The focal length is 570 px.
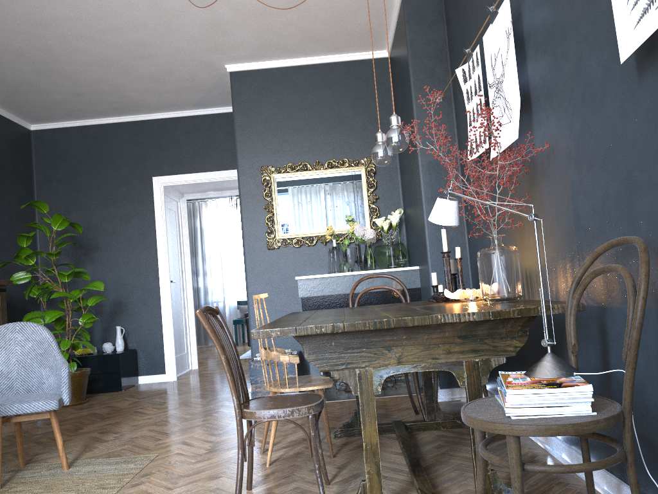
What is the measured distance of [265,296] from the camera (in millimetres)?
2883

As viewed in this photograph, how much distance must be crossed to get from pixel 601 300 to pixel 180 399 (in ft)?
12.8

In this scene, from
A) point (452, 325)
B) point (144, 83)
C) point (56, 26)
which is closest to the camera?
point (452, 325)

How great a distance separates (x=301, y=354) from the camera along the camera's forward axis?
203 inches

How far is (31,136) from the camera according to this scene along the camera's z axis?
649cm

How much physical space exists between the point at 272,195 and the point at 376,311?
113 inches

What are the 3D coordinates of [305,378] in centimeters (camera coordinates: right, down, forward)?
(-13, 66, 308)

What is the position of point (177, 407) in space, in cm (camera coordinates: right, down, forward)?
(-123, 123, 463)

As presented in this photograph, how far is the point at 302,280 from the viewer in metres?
4.58

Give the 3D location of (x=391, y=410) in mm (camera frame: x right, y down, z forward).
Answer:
(417, 1038, 3828)

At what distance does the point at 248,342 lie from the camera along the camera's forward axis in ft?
26.3

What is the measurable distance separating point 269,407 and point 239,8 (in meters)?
3.21

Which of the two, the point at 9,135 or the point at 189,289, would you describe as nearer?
the point at 9,135

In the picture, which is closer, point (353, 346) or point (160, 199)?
point (353, 346)

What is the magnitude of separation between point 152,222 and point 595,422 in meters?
5.69

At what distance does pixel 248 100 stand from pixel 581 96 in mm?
3725

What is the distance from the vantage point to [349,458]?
283 cm

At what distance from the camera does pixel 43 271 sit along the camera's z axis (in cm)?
640

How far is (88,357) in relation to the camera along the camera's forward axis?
580 cm

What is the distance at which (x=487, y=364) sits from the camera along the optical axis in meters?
2.06

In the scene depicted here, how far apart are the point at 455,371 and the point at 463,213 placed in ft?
7.27

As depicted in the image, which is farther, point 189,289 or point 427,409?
point 189,289

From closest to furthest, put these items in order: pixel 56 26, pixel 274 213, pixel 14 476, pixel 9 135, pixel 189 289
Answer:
pixel 14 476, pixel 56 26, pixel 274 213, pixel 9 135, pixel 189 289
